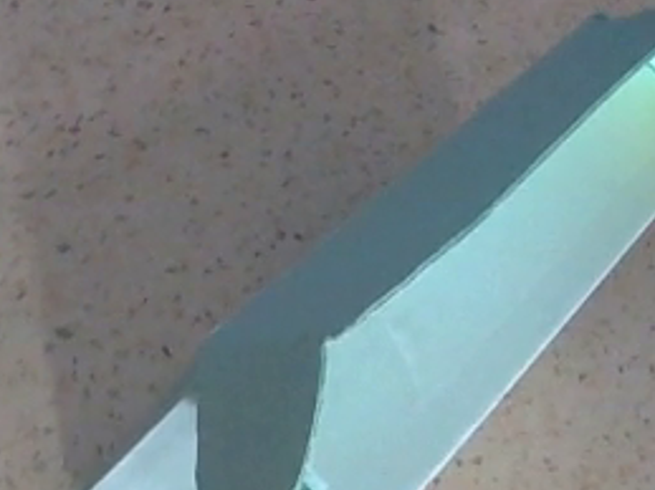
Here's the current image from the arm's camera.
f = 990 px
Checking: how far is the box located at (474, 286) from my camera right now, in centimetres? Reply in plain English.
In this image, the depth of the box located at (474, 286) is roughly 19.6 centimetres.

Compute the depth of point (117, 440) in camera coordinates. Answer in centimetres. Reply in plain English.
In camera coordinates, point (117, 440) has a depth of 26.1 centimetres.

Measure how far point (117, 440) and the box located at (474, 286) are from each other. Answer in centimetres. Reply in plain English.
From point (117, 440) to the box located at (474, 286) it is 11.6 centimetres.

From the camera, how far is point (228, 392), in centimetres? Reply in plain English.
From where the picture was taken, point (228, 392) is about 16.1 centimetres away.

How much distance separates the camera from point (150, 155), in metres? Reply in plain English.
Point (150, 155) sits 0.304 metres from the camera.

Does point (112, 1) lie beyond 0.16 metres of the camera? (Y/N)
Y

